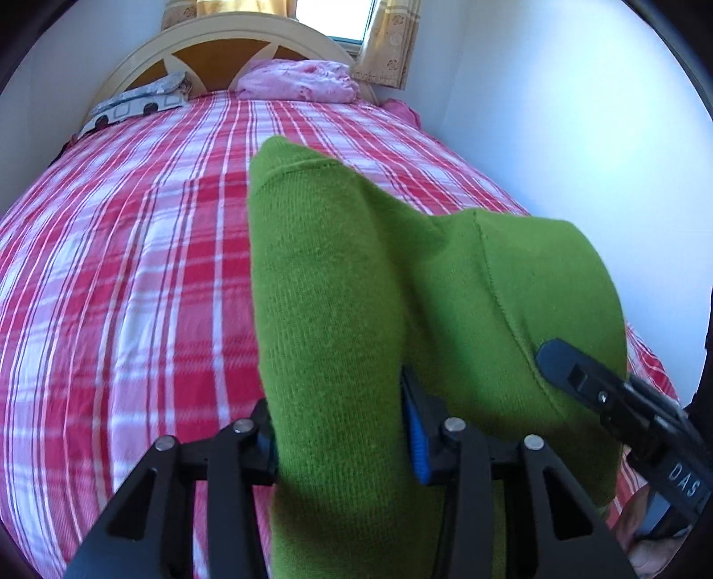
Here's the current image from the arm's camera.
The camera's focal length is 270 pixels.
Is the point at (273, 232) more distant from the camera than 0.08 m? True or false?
True
